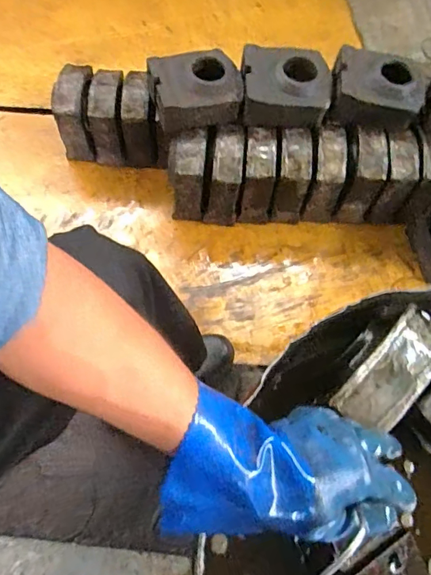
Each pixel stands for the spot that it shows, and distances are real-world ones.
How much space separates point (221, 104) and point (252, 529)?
83.5cm

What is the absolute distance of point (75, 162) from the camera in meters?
1.147

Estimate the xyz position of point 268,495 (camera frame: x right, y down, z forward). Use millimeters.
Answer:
(41, 160, 346)

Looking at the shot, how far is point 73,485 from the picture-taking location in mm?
773

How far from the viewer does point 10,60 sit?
4.414 ft

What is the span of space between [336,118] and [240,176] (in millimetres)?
266

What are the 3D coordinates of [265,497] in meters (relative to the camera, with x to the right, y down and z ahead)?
(0.038, 0.160, 0.344)

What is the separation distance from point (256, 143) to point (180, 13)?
0.783 meters

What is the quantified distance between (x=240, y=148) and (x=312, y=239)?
11.19 inches

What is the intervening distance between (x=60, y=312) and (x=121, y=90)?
0.888 metres

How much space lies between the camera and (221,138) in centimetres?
96.7

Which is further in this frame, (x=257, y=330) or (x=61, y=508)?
(x=257, y=330)

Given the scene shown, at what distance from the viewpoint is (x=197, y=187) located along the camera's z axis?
3.259ft

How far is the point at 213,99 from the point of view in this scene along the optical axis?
0.949m

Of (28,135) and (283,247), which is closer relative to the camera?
(283,247)

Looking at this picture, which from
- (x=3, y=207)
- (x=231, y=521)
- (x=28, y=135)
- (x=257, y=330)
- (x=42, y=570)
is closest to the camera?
(x=3, y=207)

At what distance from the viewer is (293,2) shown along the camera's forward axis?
1.542m

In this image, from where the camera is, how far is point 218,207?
1024 mm

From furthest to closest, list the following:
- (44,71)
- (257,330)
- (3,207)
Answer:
(44,71) → (257,330) → (3,207)

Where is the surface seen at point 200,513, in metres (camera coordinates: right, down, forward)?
(-0.012, 0.174, 0.346)

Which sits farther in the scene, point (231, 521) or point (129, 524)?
point (129, 524)

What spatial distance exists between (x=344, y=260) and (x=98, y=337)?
0.848 meters

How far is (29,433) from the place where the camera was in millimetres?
402
